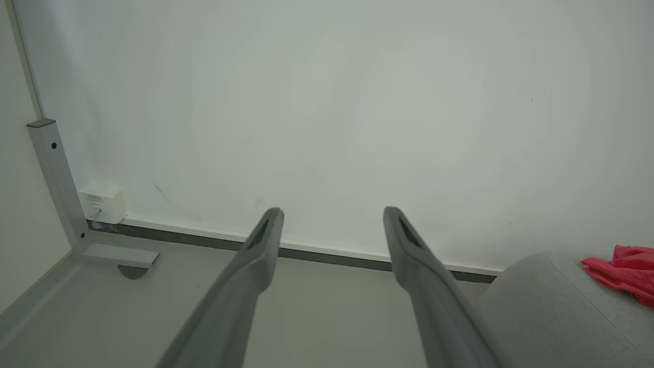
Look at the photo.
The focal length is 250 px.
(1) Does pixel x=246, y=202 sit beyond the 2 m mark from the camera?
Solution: no
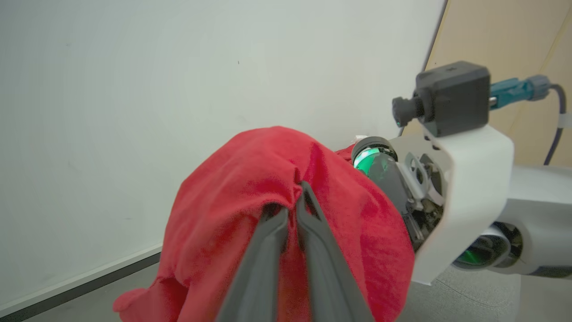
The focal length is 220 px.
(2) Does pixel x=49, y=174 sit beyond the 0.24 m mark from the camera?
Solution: yes
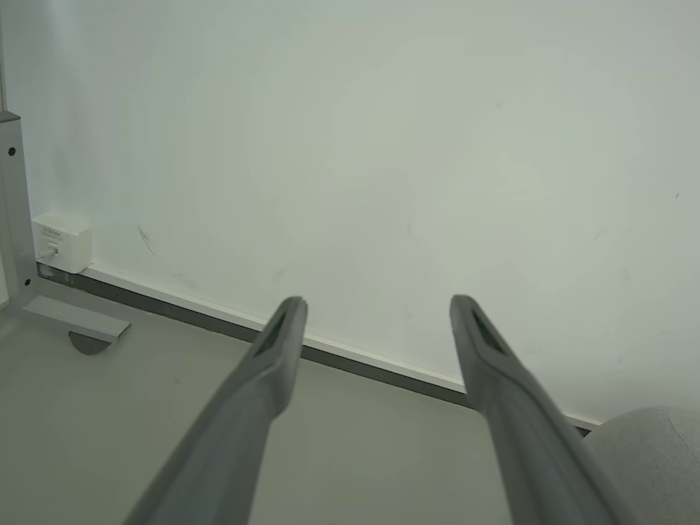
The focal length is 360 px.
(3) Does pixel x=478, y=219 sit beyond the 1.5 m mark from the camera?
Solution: no
